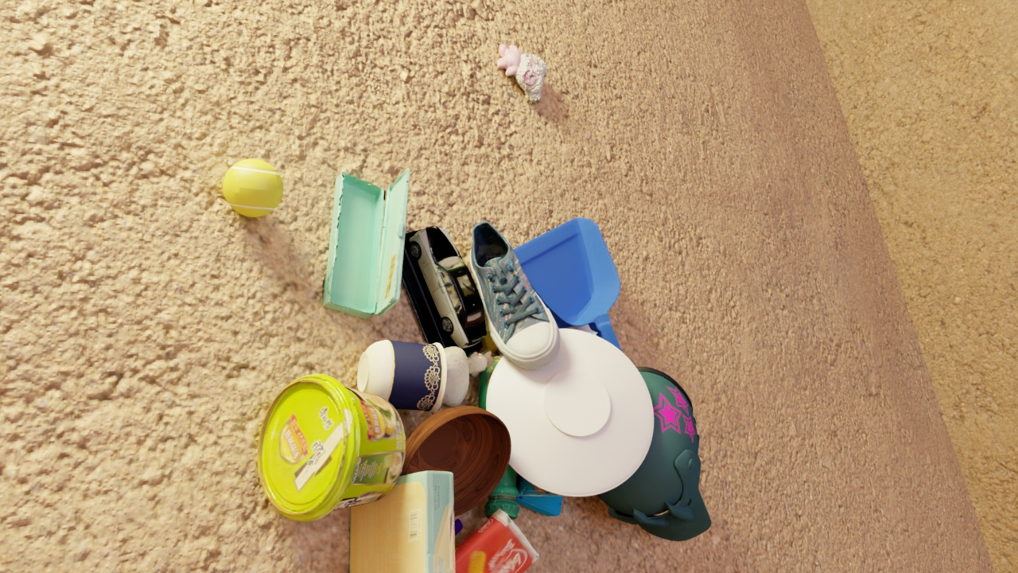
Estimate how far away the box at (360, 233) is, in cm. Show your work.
Edge pixels: (368, 181), (357, 316)
Real size ≈ 16.8 cm
Size in pixels = sqrt((368 - 357)^2 + (316 - 181)^2) = 135 px
Focal length ≈ 730 px
Distance from the camera = focal length * real size / size in pixels = 730 * 16.8 / 135 = 90.8 cm
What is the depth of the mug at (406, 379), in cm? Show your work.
Edge pixels: (357, 375), (445, 375)
Real size ≈ 10.7 cm
Size in pixels = 445 - 357 = 88 px
Distance from the camera = focal length * real size / size in pixels = 730 * 10.7 / 88 = 88.8 cm
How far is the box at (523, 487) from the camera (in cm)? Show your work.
Edge pixels: (573, 327), (536, 513)
Real size ≈ 26.7 cm
Size in pixels = sqrt((573 - 536)^2 + (513 - 327)^2) = 190 px
Distance from the camera = focal length * real size / size in pixels = 730 * 26.7 / 190 = 102.6 cm
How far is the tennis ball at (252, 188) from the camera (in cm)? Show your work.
Edge pixels: (221, 189), (283, 188)
Real size ≈ 7.0 cm
Size in pixels = sqrt((283 - 221)^2 + (189 - 188)^2) = 62 px
Distance from the camera = focal length * real size / size in pixels = 730 * 7.0 / 62 = 82.4 cm
